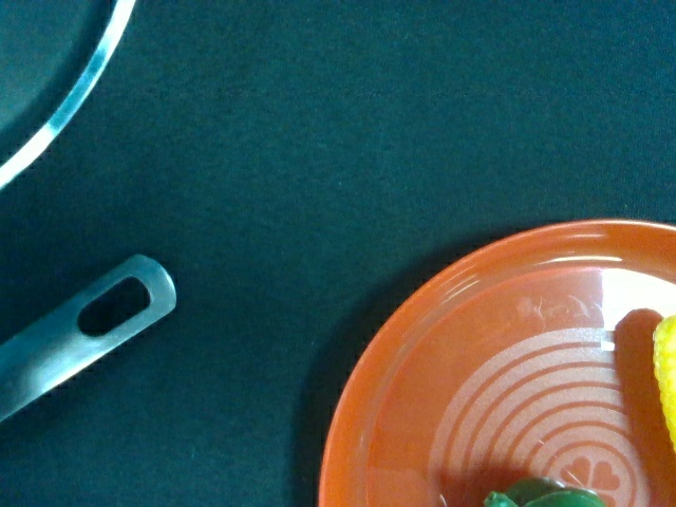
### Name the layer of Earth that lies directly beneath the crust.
The mantle lies directly beneath Earth's crust.

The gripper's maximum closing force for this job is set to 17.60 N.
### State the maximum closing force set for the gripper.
17.60 N

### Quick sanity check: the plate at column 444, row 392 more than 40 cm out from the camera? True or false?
False.

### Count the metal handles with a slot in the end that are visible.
There is one slotted metal handle in view.

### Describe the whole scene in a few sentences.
An orange plate with a pattern of curved lines sits at the lower right of a dark surface, with a yellow bumpy item and a green item partly in view on it. At the left is the end of a metal handle with a slot in it. A curved silver rim of another object shows in the upper left corner.

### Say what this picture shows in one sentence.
The picture shows part of an orange plate holding a yellow item and a green item on a dark surface, along with a metal handle and a curved silver rim.

